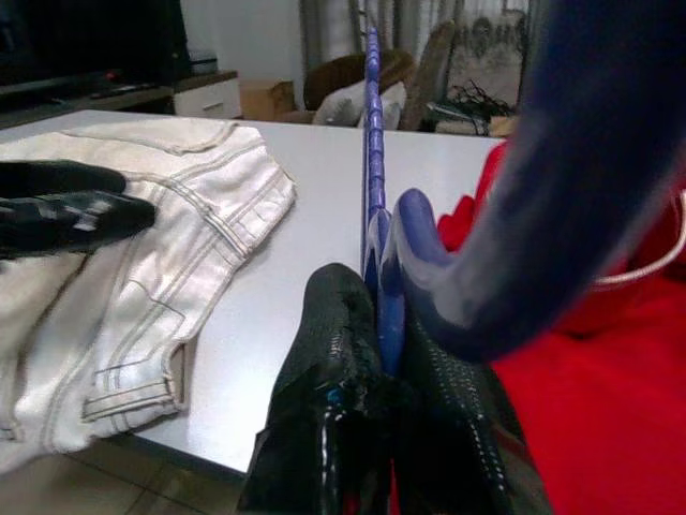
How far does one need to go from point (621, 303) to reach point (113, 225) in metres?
0.26

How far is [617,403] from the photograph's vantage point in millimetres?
184

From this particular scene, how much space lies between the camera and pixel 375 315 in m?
0.08

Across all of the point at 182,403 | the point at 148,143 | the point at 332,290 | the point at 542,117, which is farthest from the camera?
the point at 148,143

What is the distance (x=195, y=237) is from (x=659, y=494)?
329 millimetres

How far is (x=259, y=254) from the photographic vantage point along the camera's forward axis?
0.40 meters

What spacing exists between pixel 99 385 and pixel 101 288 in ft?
0.27

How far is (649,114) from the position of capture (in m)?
0.05

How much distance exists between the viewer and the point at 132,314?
1.030 ft

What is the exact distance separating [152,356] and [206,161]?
0.659 ft

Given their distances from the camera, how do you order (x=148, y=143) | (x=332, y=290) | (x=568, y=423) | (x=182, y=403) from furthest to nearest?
(x=148, y=143)
(x=182, y=403)
(x=568, y=423)
(x=332, y=290)

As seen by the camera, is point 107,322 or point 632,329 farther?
point 107,322

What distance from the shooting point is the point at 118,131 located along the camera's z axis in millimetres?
416

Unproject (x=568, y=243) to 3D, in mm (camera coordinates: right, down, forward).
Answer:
(26, -1, 49)

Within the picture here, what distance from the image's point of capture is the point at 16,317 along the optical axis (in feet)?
0.94

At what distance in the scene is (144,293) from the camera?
1.047 ft

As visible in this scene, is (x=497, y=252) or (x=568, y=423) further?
(x=568, y=423)

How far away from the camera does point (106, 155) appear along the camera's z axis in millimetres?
352

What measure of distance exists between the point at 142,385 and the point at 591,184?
273 mm

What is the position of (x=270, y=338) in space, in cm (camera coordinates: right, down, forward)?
(-5.0, 6.0, 29.8)

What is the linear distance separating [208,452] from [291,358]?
19.1cm

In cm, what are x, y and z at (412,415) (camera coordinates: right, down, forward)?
(1.0, 2.3, 6.0)

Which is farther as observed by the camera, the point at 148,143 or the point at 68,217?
the point at 148,143
